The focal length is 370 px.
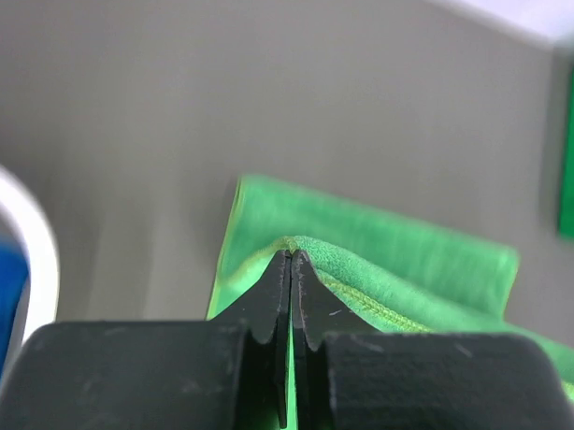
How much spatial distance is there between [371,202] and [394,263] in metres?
0.061

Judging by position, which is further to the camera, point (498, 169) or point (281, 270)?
point (498, 169)

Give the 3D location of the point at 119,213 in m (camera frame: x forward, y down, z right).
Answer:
(0.282, -0.001, -0.130)

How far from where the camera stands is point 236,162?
1.022ft

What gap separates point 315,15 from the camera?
0.346 meters

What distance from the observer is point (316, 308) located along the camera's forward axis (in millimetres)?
88

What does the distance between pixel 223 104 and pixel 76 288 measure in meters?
0.186

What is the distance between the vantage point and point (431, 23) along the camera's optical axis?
1.263 feet

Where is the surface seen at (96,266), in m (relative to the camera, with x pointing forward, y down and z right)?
(0.274, 0.039, -0.143)

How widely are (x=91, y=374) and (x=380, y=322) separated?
316 millimetres

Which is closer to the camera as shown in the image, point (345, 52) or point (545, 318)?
point (345, 52)

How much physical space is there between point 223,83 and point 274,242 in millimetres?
144

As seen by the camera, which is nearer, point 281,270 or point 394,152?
point 281,270

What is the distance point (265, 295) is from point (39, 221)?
0.157 metres

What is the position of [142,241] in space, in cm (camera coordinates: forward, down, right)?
(28.5, 2.1, -11.3)

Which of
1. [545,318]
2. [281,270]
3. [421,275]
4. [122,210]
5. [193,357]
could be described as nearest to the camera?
[193,357]

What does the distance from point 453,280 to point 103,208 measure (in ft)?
1.063

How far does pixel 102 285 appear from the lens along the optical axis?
0.274 metres

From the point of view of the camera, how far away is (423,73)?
0.375m

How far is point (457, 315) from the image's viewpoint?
352mm

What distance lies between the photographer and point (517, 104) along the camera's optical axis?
409 mm

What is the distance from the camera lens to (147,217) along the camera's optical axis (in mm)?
287

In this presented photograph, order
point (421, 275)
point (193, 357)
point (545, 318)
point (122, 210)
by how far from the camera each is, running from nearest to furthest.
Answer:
point (193, 357), point (122, 210), point (421, 275), point (545, 318)
